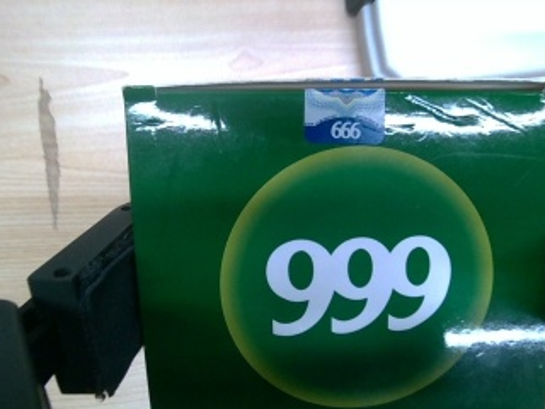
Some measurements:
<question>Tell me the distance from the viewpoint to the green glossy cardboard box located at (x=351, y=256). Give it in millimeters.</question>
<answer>71 mm</answer>
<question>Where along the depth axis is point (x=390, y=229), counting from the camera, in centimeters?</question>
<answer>7.0 cm</answer>
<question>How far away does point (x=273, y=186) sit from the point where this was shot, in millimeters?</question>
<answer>69 mm</answer>
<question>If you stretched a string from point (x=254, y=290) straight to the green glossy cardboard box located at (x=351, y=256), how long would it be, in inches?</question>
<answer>0.8 in</answer>
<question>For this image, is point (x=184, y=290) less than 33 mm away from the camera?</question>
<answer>Nope</answer>
